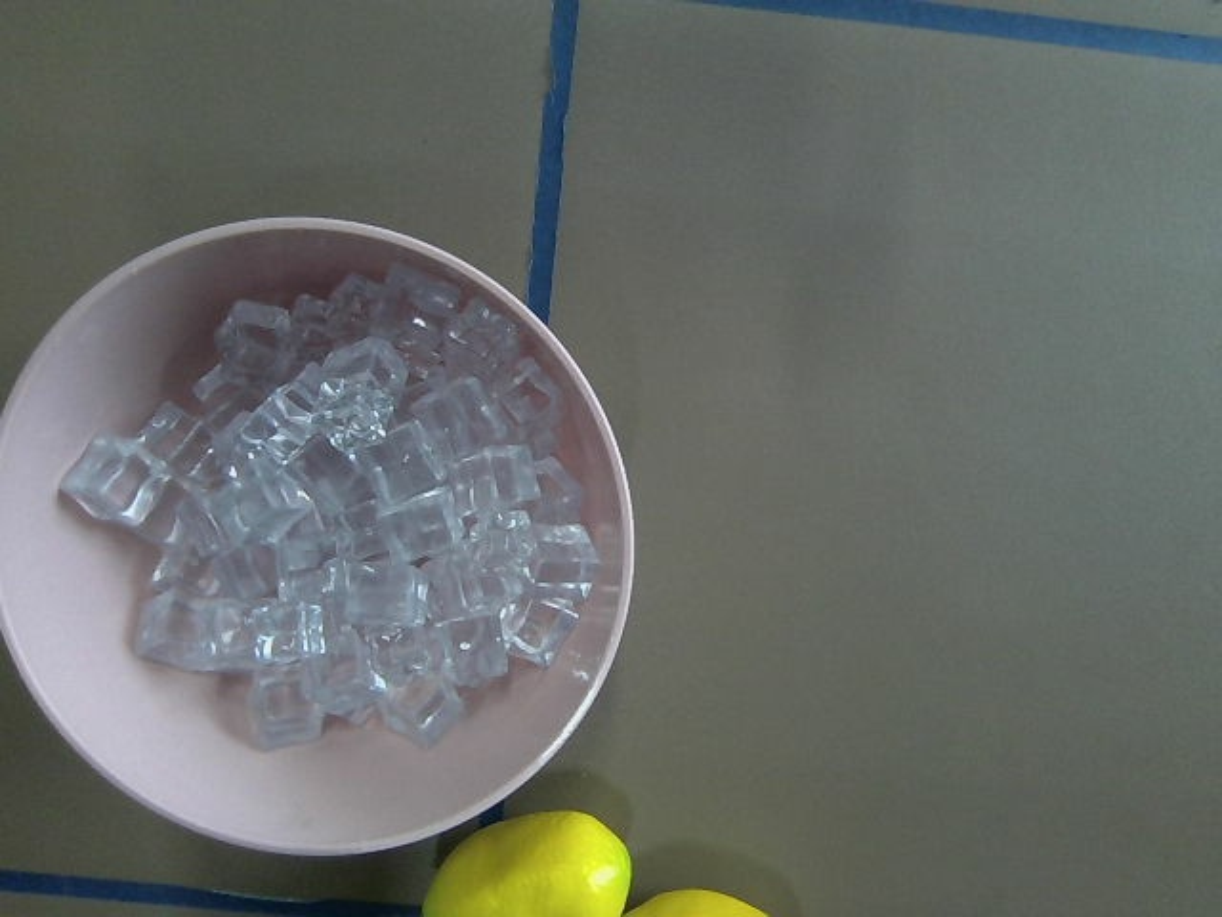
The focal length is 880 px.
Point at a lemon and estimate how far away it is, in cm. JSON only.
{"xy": [545, 864], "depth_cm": 34.6}
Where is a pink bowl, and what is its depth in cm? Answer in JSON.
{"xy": [163, 730], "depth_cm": 30.8}
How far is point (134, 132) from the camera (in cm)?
35.1
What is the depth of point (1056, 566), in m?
0.38
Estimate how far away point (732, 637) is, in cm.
37.8
